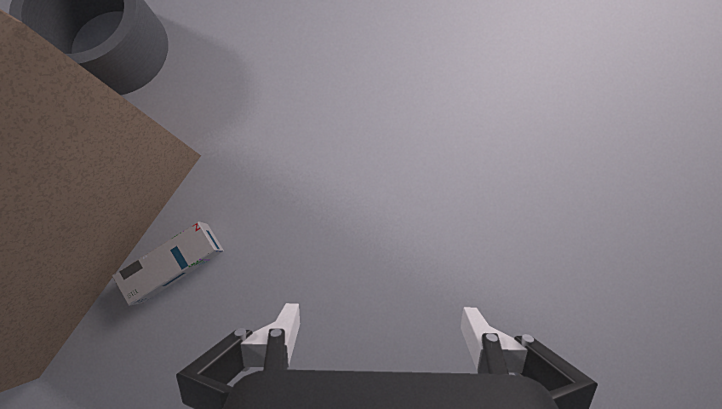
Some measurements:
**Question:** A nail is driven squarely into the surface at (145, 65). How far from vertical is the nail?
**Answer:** 90°.

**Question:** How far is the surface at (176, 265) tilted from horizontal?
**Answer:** 0°.

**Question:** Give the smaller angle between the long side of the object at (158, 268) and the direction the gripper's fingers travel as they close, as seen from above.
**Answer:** 35°.

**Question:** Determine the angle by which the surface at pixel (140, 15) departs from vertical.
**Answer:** 0°.

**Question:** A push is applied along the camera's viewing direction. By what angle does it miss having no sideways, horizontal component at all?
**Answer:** 10°.

